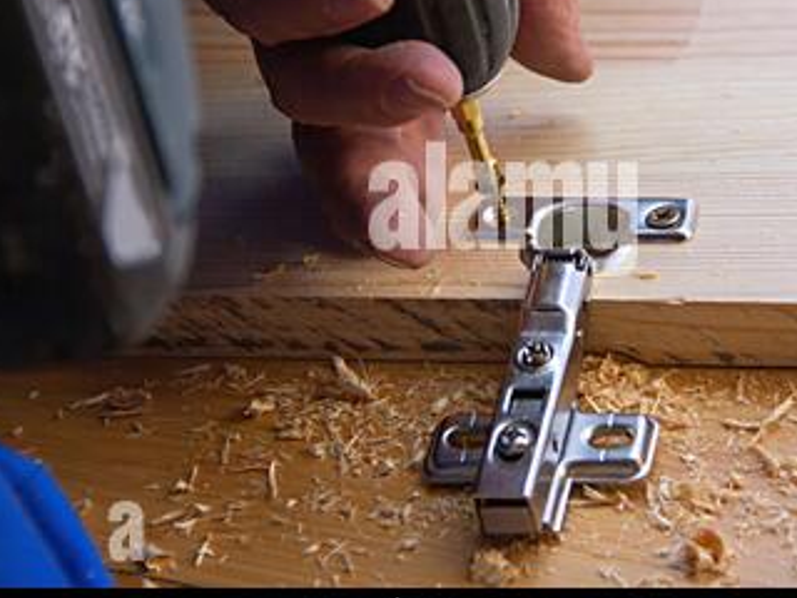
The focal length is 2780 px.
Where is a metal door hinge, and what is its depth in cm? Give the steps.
Pixel: (549, 374)
Edges: (504, 534), (613, 200)
Apparent size = √((613 - 504)² + (534 - 200)²) = 351 px
Physical size ≈ 9.1 cm
Depth = focal length × physical size / apparent size = 2780 × 9.1 / 351 = 72.1 cm
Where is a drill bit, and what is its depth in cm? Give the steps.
Pixel: (481, 155)
Edges: (464, 100), (506, 223)
Apparent size = √((506 - 464)² + (223 - 100)²) = 130 px
Physical size ≈ 3.6 cm
Depth = focal length × physical size / apparent size = 2780 × 3.6 / 130 = 77.0 cm
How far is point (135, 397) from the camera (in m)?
0.756
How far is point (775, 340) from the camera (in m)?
0.742
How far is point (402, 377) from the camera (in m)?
0.758
